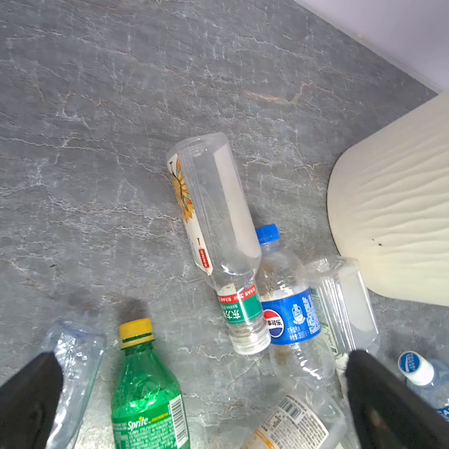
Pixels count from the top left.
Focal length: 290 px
Would panning the wrist camera slightly right bring the white cap at pixel (x=415, y=367) nearer the image centre?
Answer: yes
If a photographer sorted just the green bottle at pixel (x=150, y=428) and the white-capped blue-labelled bottle at pixel (x=438, y=382) into near and far layers, would the white-capped blue-labelled bottle at pixel (x=438, y=382) go in the background or the foreground?
Answer: the background
Viewing this image upside down (turned, not mirrored), which side of the green bottle at pixel (x=150, y=428) is the white-capped blue-labelled bottle at pixel (x=438, y=382) on, left or right?
Answer: left
Suppose a check flags an error unless the yellow cap at pixel (x=136, y=332) sits left of the gripper from the camera's view. Would the check pass?
Answer: yes
If I drag the white-capped blue-labelled bottle at pixel (x=438, y=382) straight away from the green bottle at pixel (x=150, y=428), which way does it move in the image, left or right?
Answer: right
Suppose the planner mirrors the frame horizontally. Which side, left or right, holds the white cap at pixel (x=415, y=367)?
Answer: left
